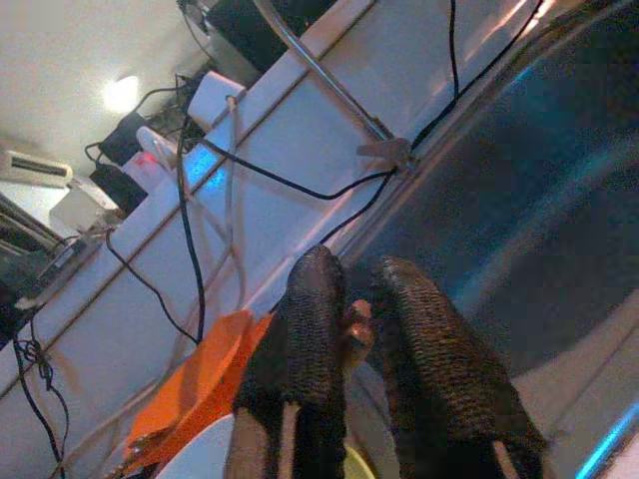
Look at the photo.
Q1. Give the pixel coordinates of the faucet. Not visible? Then just say "not visible".
A1. (384, 145)

